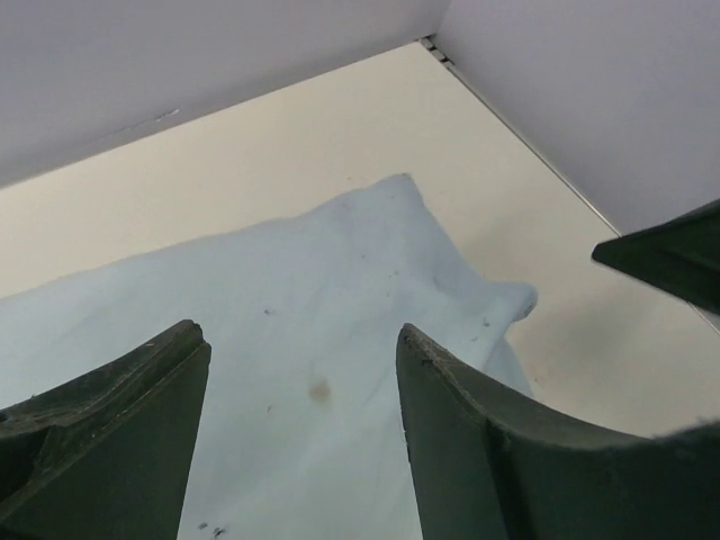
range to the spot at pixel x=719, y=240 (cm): 29.3
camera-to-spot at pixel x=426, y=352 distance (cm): 11.5
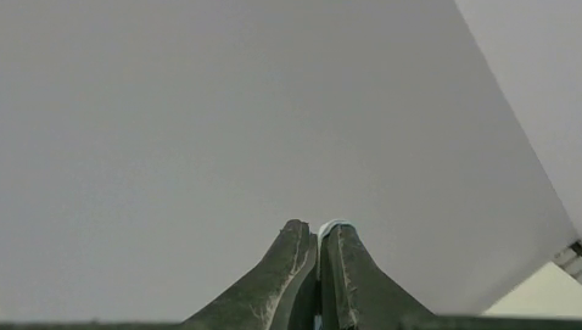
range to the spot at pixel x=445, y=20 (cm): 68.3
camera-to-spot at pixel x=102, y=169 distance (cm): 65.9
